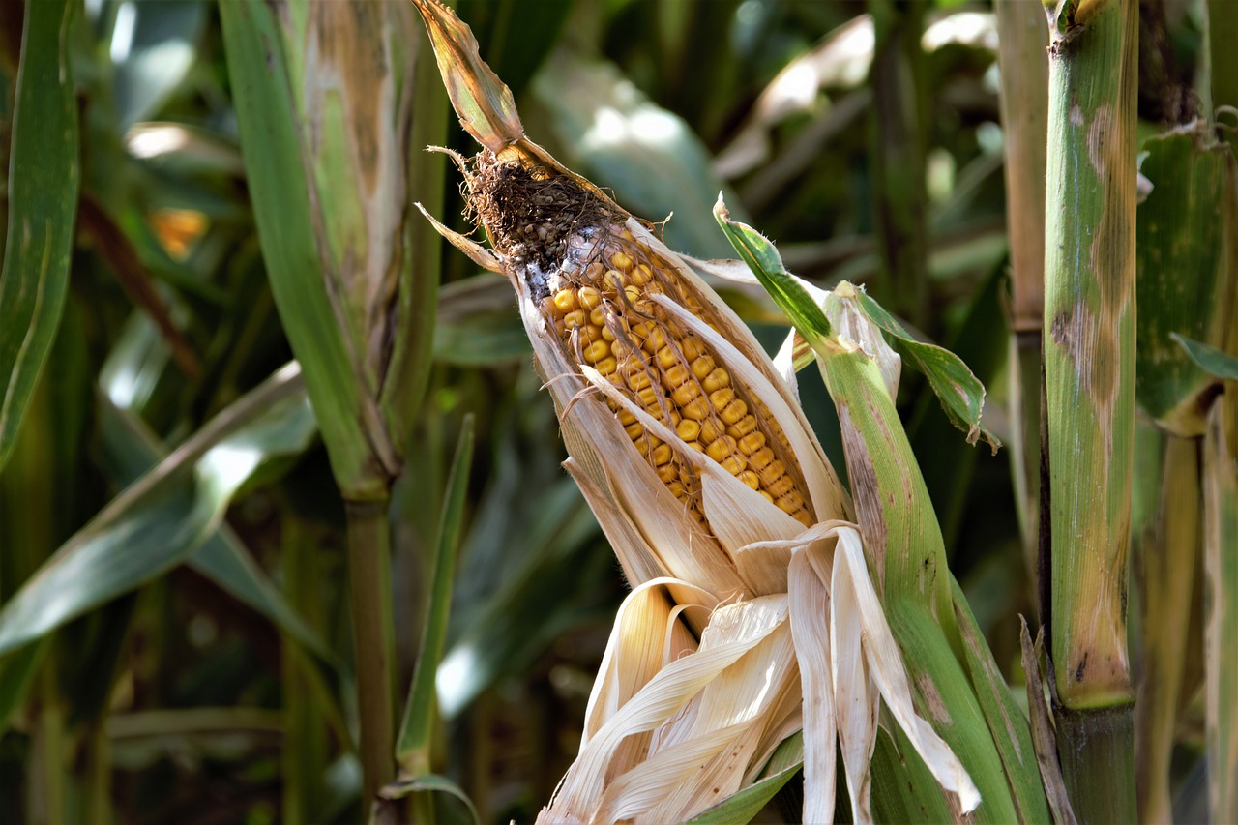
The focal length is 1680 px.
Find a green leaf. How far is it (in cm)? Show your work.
Location: (436, 618)
Endpoints: (411, 772), (471, 415)
Size in the image = sqrt((471 - 411)**2 + (772 - 415)**2) = 362 px
True size ~ 11.5 cm
Distance from the camera = focal length * true size / size in the image = 1680 * 11.5 / 362 = 53.4 cm
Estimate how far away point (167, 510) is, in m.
0.602
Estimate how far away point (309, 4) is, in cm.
52.0
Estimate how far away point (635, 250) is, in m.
0.433
